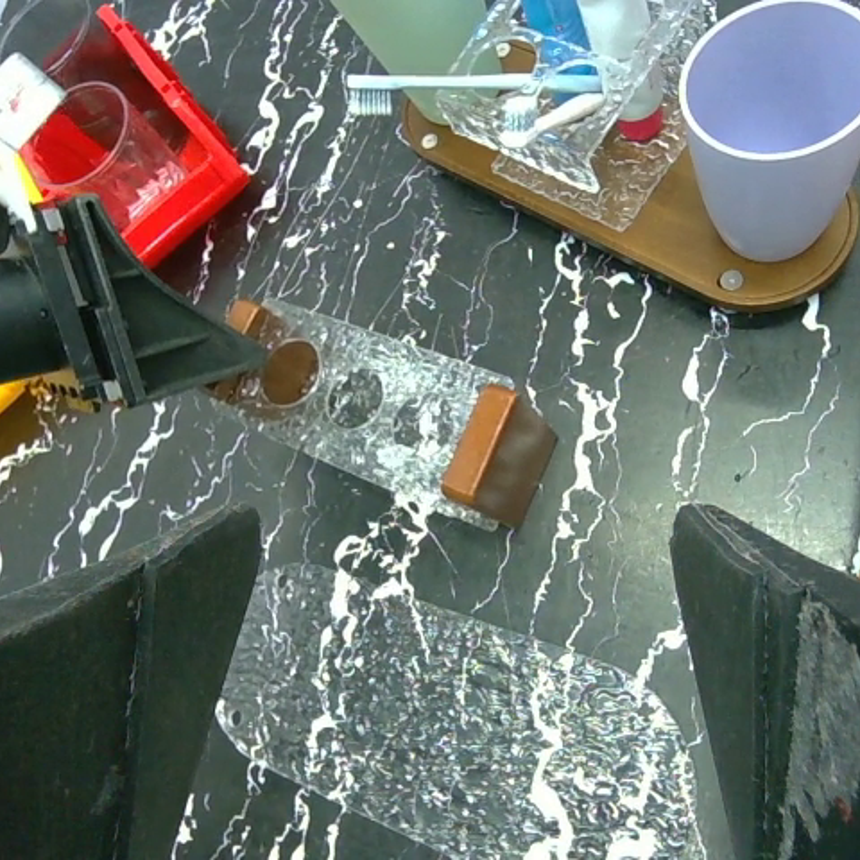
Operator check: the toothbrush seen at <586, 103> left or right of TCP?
For the toothbrush seen at <586, 103>, it's right.

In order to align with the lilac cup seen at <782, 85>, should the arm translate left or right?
From what I can see, right.

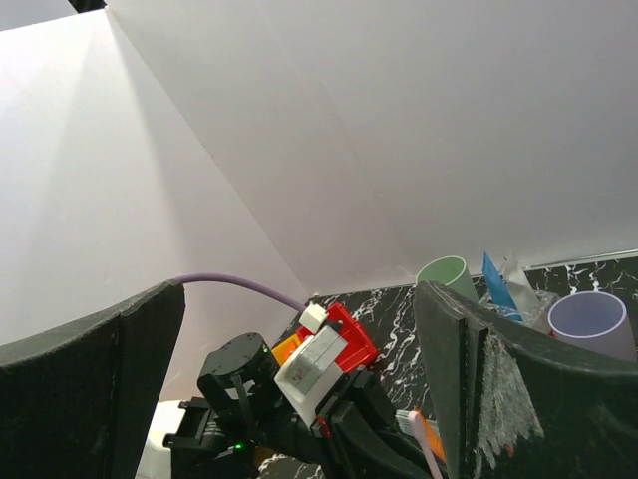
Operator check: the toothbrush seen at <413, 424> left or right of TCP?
For the toothbrush seen at <413, 424>, it's right.

